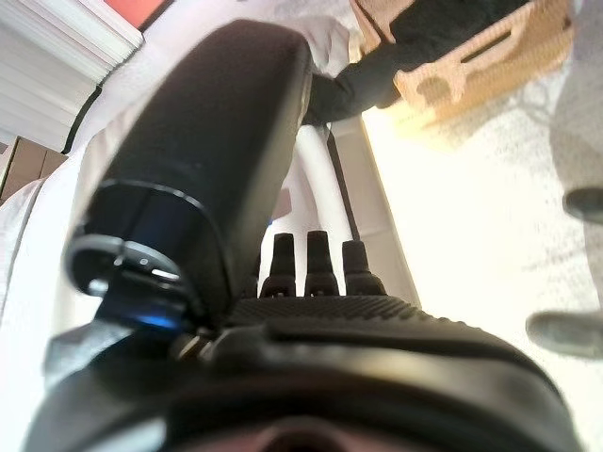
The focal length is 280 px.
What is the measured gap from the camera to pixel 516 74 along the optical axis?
0.641 m

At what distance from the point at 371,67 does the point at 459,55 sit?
0.155 metres

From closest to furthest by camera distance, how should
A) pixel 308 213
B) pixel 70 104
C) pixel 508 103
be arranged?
pixel 308 213 < pixel 508 103 < pixel 70 104

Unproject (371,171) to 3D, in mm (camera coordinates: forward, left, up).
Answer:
(554, -182, 97)

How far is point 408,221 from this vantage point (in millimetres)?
716

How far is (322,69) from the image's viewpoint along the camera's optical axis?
624 mm

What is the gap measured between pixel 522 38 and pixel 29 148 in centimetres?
277.5

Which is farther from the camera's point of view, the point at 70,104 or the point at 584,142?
the point at 70,104

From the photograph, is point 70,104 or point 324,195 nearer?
point 324,195

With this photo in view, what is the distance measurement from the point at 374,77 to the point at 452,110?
267mm

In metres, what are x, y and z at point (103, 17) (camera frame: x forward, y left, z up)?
(2.211, 1.343, 1.571)

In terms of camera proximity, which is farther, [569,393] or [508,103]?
[508,103]

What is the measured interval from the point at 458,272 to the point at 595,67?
1.769ft

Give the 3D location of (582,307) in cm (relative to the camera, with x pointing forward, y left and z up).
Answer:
(50.6, -55.0, -15.6)

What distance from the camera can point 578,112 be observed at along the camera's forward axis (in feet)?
1.963

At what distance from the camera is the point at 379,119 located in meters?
0.721

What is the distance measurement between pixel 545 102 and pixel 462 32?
0.314 m

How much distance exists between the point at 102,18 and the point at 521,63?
2747mm

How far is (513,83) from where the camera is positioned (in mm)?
665

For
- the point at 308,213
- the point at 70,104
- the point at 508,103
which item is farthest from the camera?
the point at 70,104

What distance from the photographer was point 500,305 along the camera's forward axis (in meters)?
0.572

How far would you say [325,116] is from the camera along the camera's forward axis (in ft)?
1.902

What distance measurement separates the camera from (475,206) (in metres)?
0.648
